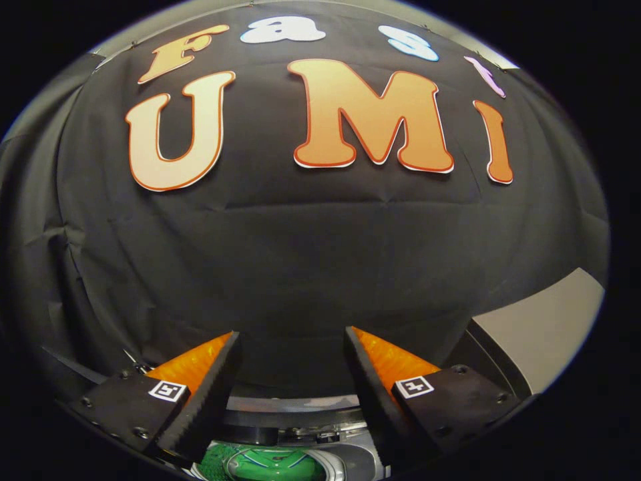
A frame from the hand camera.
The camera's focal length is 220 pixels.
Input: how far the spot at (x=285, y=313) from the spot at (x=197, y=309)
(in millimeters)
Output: 229
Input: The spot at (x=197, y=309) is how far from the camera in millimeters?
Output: 455
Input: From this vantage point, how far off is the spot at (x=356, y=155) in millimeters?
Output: 377
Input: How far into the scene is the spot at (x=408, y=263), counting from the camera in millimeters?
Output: 457
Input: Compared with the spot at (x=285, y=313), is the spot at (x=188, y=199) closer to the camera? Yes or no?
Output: yes
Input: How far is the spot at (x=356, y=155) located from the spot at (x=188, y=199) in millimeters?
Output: 353
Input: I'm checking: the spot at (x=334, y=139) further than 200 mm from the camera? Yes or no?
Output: yes
